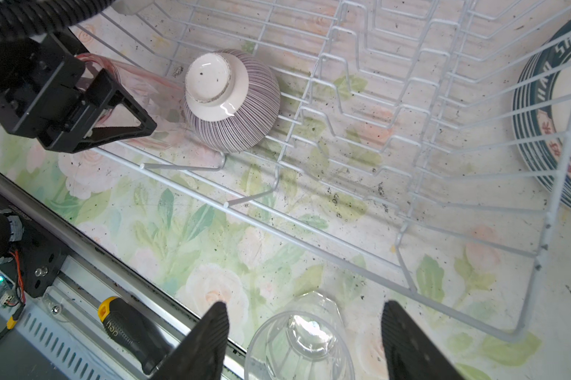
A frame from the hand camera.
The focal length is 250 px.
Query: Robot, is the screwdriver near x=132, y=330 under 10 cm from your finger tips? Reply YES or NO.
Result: NO.
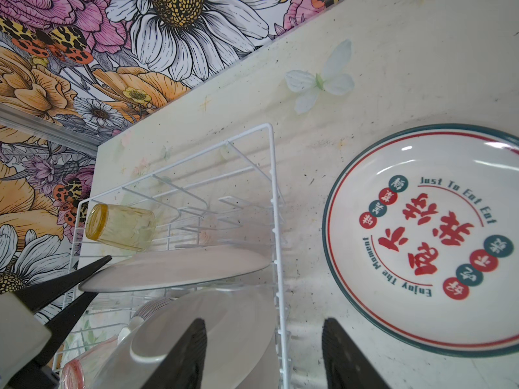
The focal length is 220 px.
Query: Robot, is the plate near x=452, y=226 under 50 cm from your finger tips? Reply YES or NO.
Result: YES.
